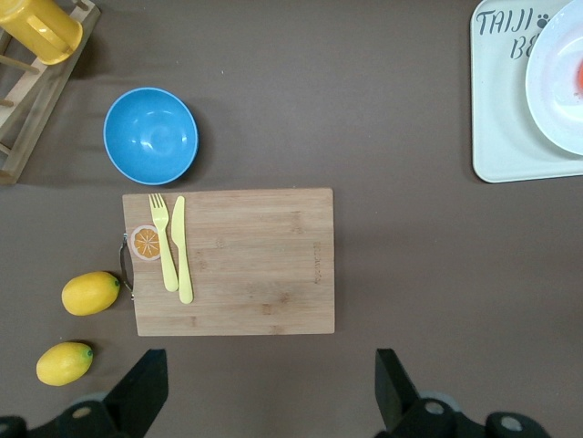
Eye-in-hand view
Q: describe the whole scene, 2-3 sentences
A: A wooden cutting board with a yellow fork, a yellow knife and a citrus slice sits on a grey-brown surface, with a blue bowl above it and two lemons to the left. A yellow mug rests on a wooden rack at the top left, and a white plate sits on a white tray at the top right. Two black gripper fingers show at the bottom edge.
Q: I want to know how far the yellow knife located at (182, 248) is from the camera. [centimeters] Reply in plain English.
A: The camera's distance to the yellow knife located at (182, 248) comes out to 55.8 centimeters.
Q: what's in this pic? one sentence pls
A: A tabletop seen from above with a cutting board, yellow cutlery, lemons, a blue bowl, a yellow mug and a white plate on a tray, with gripper fingers at the bottom.
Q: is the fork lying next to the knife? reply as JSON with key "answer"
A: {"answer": "yes"}
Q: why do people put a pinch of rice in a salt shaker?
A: The rice absorbs moisture so the salt doesn't clump.
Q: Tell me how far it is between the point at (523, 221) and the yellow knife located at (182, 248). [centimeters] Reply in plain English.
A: The straight-line distance between the point at (523, 221) and the yellow knife located at (182, 248) is 53.9 centimeters.
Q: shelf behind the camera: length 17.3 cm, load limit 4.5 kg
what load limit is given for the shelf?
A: 4.5 kg
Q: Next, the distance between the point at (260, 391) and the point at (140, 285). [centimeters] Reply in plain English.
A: A string stretched from the point at (260, 391) to the point at (140, 285) would measure 27.3 centimeters.
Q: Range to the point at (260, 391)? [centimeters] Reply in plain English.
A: From where the picture was taken, the point at (260, 391) is about 60.8 centimeters away.
